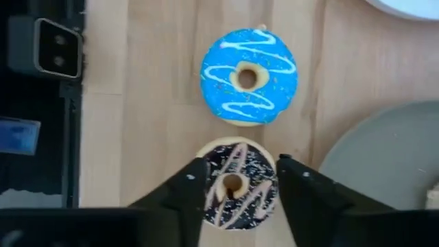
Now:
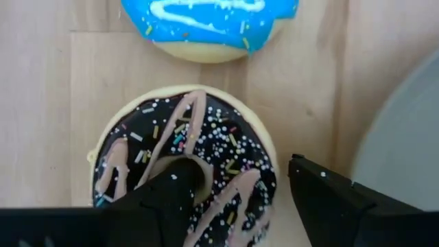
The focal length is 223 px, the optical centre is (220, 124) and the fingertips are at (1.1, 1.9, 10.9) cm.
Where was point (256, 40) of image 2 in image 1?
[269, 119]
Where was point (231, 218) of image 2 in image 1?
[257, 203]
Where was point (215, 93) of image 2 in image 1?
[251, 144]
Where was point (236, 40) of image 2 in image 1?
[260, 120]
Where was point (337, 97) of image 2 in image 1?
[311, 142]
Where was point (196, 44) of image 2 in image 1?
[241, 121]
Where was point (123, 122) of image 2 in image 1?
[207, 156]
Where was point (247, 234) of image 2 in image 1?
[265, 211]
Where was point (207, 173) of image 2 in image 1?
[245, 181]
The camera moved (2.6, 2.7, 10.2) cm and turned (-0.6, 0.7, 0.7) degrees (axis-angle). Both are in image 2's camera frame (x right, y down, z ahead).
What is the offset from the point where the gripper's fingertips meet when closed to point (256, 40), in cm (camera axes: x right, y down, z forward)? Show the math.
Same point in image 1: (269, 119)
Lens distortion: small
Without the rotation = (269, 119) rotated by (0.6, -0.7, -0.7) degrees = (266, 116)
Disparity in y = 116 - 40 = 76 px
Pixels from centre = 116 - 124 = -8 px
Depth = (focal length · move down - pixels from centre · move ahead) / disparity = (223 · 2.7 - (-8) · 10.2) / 76 = (602.1 - (-81.6)) / 76 = 683.7 / 76 = 9.0 cm
Right of the camera = (x - centre x) · depth / focal length = (256 - 220) · 9.0 / 223 = 1.5 cm
Down from the camera = (y - centre y) · depth / focal length = (40 - 124) · 9.0 / 223 = -3.4 cm
Offset = (right, down, depth) - fingertips = (1.5, -3.4, 9.0) - (1.1, 1.9, 10.9) = (0.4, -5.3, -1.9) cm
Between the fingers? no
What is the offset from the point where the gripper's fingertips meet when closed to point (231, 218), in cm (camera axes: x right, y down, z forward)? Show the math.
Same point in image 1: (257, 203)
Lens distortion: small
Without the rotation = (257, 203) rotated by (0.6, -0.7, -0.7) degrees = (255, 200)
Disparity in x = 255 - 231 = 24 px
Pixels from centre = 255 - 220 = 35 px
Depth = (focal length · move right - pixels from centre · move ahead) / disparity = (223 · 2.6 - 35 · 10.2) / 24 = (579.8 - 357) / 24 = 222.8 / 24 = 9.3 cm
Right of the camera = (x - centre x) · depth / focal length = (231 - 220) · 9.3 / 223 = 0.5 cm
Down from the camera = (y - centre y) · depth / focal length = (218 - 124) · 9.3 / 223 = 3.9 cm
Offset = (right, down, depth) - fingertips = (0.5, 3.9, 9.3) - (1.1, 1.9, 10.9) = (-0.6, 2.0, -1.6) cm
Between the fingers? maybe
